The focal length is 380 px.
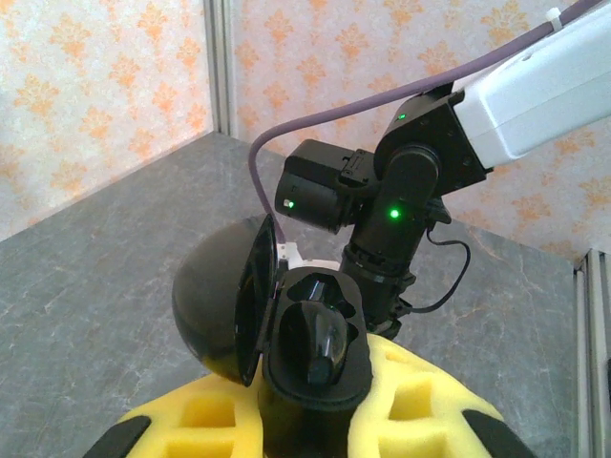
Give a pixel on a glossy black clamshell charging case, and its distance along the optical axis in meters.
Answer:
(277, 315), 0.079 meters

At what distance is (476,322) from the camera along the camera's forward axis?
1.520 feet

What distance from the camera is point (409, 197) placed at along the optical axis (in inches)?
10.11

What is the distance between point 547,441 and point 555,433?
1.4 cm

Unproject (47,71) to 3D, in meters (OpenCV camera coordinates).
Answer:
(-0.338, -0.212, 0.495)

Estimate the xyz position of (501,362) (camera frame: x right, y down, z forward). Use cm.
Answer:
(22.8, 15.0, 42.3)

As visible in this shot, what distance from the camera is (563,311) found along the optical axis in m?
0.49

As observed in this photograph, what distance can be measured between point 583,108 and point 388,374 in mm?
212

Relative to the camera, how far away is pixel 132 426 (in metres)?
0.06

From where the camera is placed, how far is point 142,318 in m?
0.43

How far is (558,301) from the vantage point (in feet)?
1.64

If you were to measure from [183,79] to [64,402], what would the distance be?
0.57 meters

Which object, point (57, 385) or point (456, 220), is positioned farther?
point (456, 220)

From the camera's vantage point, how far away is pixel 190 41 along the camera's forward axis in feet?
2.24

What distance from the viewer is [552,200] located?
0.58m

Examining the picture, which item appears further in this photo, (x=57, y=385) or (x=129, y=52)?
(x=129, y=52)

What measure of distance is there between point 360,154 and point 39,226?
48.4cm

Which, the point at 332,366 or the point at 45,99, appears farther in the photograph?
the point at 45,99
